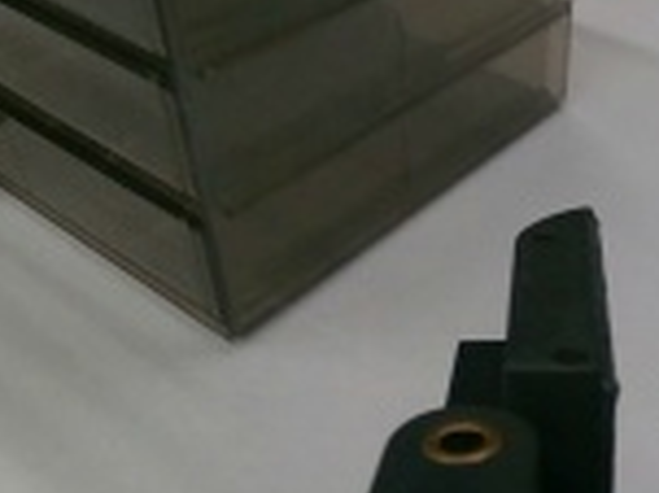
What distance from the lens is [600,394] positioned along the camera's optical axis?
0.230 ft

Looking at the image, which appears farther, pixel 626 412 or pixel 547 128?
pixel 547 128

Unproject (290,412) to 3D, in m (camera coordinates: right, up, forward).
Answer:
(-0.007, -0.036, 0.213)

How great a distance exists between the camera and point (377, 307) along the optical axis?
234mm

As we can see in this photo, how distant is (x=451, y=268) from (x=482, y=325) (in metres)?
0.022

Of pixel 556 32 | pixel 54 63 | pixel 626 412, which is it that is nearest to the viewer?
pixel 626 412

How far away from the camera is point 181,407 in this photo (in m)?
0.219

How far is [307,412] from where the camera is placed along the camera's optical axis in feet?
0.698

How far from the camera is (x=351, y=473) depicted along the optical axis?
19.9 cm

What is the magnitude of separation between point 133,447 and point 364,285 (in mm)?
64

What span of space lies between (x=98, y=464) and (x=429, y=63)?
11.6 cm

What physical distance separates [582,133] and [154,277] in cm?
13.0

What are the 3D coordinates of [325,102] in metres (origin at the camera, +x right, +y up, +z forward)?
(0.000, 0.032, 0.215)

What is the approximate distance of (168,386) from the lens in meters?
0.224

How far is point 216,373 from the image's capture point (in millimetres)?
225

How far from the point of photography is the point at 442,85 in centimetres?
24.3

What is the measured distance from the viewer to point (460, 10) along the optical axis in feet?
0.771

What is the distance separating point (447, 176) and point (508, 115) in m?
0.028

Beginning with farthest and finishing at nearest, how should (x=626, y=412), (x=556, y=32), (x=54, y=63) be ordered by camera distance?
(x=556, y=32) > (x=54, y=63) > (x=626, y=412)

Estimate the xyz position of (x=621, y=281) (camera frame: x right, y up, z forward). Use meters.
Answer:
(0.073, -0.009, 0.231)

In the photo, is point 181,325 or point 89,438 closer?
point 89,438

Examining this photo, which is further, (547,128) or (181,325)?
(547,128)

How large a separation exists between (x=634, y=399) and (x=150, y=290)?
120 millimetres
